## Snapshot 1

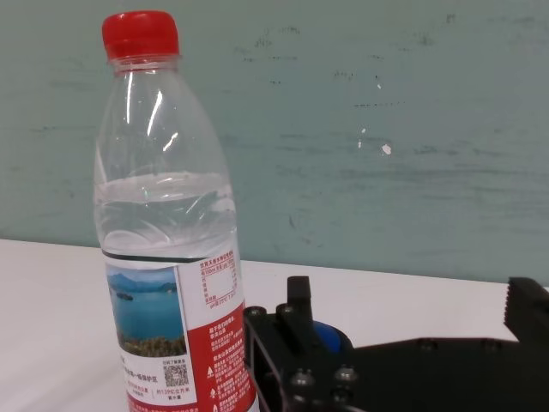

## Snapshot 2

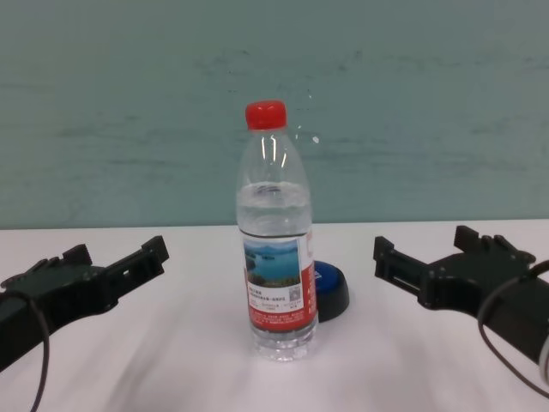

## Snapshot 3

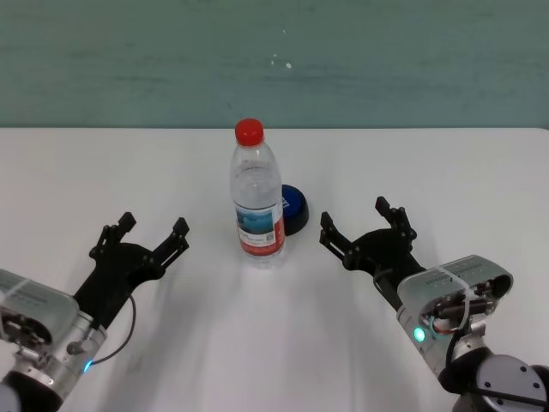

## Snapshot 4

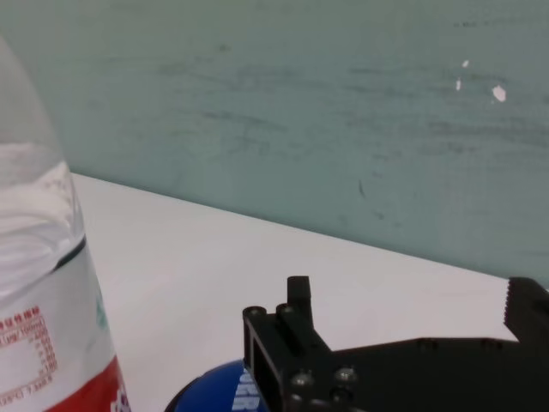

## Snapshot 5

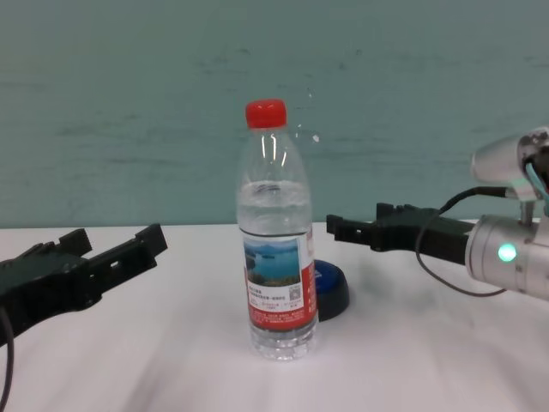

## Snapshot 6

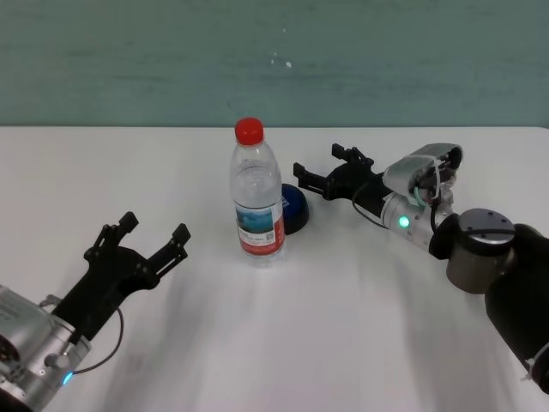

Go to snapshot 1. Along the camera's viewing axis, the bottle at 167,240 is 219 millimetres out.
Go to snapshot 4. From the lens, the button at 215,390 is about 214 millimetres away.
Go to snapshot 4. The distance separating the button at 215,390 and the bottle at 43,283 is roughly 105 millimetres.
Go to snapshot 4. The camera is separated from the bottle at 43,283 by 131 millimetres.
